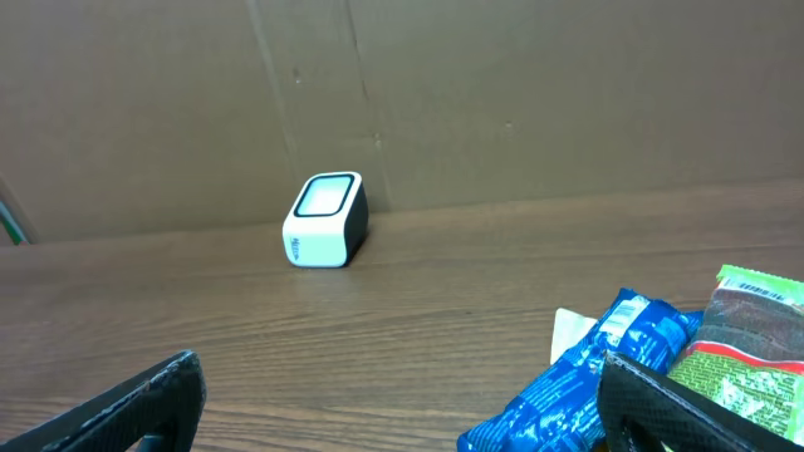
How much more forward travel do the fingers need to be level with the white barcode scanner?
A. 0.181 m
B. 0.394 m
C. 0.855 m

B.

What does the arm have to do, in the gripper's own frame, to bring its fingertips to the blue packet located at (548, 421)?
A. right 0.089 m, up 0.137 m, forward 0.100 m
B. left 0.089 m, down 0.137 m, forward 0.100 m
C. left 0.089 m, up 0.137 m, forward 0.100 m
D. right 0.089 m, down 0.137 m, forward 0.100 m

D.

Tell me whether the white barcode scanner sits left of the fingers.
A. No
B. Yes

B.

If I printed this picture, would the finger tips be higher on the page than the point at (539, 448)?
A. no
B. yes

B.

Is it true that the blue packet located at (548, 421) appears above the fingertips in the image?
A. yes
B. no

B.

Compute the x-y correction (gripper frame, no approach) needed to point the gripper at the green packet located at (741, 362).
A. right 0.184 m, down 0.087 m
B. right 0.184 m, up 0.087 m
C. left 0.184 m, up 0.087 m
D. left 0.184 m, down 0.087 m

A.

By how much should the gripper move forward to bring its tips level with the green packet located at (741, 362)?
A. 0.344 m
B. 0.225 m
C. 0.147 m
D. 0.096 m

D.

